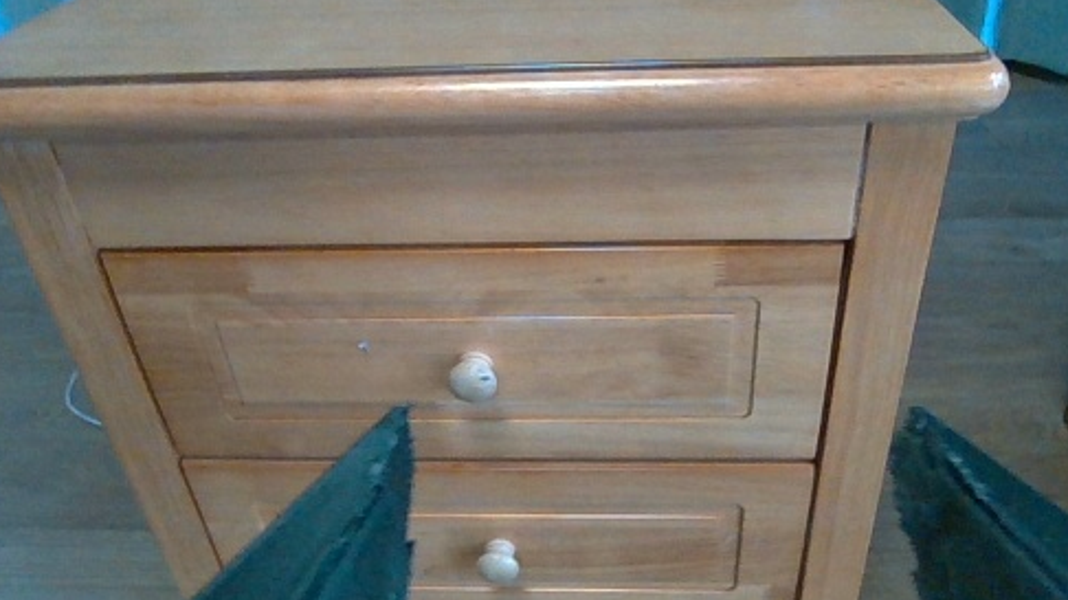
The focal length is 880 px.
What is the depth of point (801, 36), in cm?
38.5
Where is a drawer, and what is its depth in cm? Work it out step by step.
Pixel: (618, 352)
Endpoints: (137, 351), (829, 351)
Size in pixels = 829 − 137 = 692 px
Actual size ≈ 36.7 cm
Depth = focal length × actual size / size in pixels = 880 × 36.7 / 692 = 46.7 cm
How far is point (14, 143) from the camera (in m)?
0.399
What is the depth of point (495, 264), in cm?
42.8
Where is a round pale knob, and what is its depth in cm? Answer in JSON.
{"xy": [471, 376], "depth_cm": 44.3}
